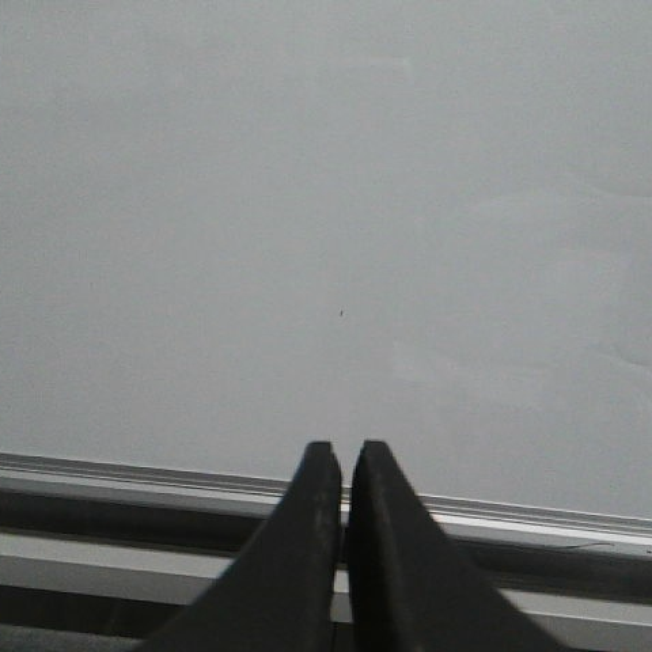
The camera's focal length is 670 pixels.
- In the left-right direction, how far is the board at [323, 204] from the fingers?
- left 0.3 inches
- Work out whether, in its camera frame, the gripper shifts up or down to point straight at the board at [323, 204].
- up
- Robot, how far forward along the tool axis is the board at [323, 204] from your fingertips?
- 6.5 inches
